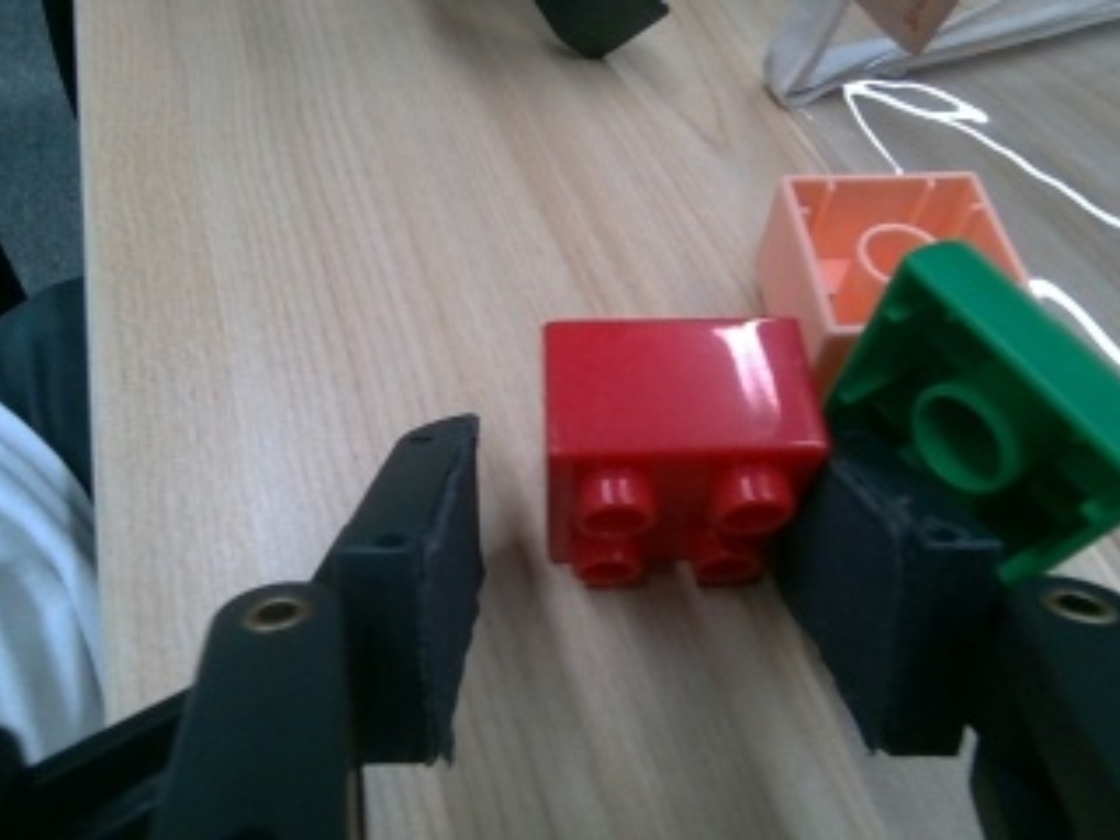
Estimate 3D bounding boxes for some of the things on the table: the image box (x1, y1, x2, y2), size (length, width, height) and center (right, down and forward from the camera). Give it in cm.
- red toy brick: [542, 318, 830, 588], [3.2, 2.6, 2.8], [1.5, 0.6, 10.3] cm

